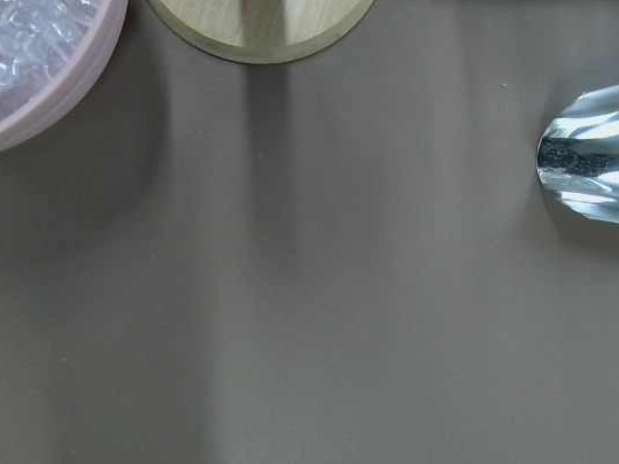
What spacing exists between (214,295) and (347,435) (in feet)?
0.36

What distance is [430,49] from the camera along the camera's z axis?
31.7 centimetres

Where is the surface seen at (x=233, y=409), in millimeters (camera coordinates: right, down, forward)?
(-43, 101, 304)

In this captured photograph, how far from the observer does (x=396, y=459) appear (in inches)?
12.25

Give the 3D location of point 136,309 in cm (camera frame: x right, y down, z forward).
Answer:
(-9.9, 4.4, 30.0)

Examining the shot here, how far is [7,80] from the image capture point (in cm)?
23.2

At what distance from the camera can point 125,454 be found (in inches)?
11.74

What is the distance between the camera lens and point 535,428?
31.8 centimetres

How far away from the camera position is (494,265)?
31.8 cm

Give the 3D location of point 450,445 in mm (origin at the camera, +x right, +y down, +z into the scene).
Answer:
(82, 123, 314)

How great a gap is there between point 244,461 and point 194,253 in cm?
12.2

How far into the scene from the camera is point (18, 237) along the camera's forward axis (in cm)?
29.4

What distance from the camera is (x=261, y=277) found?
306 mm

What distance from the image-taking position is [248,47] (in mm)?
298

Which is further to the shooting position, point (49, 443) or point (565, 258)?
point (565, 258)

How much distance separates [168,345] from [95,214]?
0.280 ft

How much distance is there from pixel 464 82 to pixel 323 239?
0.13 meters

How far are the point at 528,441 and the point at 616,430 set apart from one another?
0.174 ft

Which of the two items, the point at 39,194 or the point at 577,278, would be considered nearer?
the point at 39,194

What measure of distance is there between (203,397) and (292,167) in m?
0.14

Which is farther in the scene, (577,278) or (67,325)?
(577,278)
